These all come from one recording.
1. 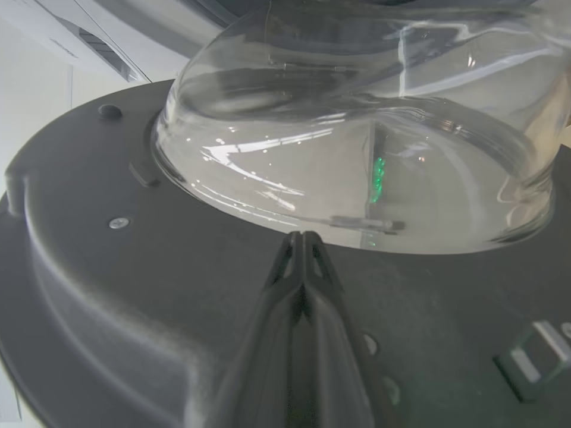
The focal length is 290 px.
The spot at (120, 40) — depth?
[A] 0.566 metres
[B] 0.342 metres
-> B
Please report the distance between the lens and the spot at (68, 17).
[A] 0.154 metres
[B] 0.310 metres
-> B
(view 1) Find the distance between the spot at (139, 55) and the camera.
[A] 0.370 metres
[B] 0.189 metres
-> A
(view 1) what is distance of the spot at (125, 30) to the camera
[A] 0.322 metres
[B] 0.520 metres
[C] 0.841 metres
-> A
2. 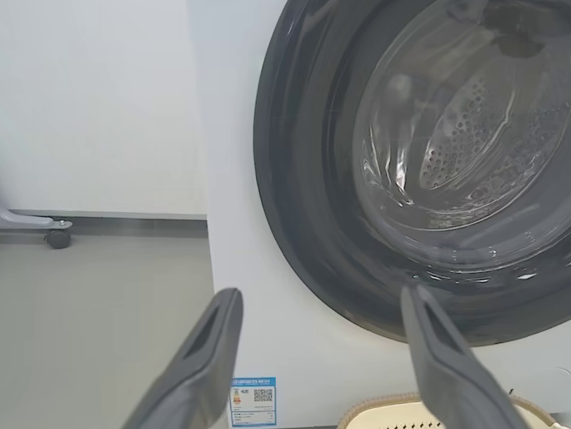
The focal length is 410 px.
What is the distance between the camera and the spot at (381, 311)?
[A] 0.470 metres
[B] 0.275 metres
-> A
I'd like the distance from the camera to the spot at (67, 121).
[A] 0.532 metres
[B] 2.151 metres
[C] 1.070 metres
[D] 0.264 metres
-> C
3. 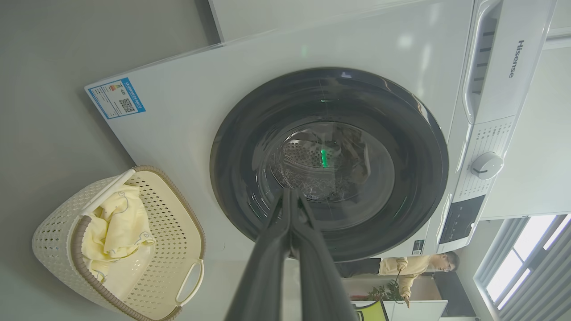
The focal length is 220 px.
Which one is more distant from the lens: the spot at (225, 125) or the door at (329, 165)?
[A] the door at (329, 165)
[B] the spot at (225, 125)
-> A
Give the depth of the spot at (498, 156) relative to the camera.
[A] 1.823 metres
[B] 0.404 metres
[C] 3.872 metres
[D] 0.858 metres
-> B
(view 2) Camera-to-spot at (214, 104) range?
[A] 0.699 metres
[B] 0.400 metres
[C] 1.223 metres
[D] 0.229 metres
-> B
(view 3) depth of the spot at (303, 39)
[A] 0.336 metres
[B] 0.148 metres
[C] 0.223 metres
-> A
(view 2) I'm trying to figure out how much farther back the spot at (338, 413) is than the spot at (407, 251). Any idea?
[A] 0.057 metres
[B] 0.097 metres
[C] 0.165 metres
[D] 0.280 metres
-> B
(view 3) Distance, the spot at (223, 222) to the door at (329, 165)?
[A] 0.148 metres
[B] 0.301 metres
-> B
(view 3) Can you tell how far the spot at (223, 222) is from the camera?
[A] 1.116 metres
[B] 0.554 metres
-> B
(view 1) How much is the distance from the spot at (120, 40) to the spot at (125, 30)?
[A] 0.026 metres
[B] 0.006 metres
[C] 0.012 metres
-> A
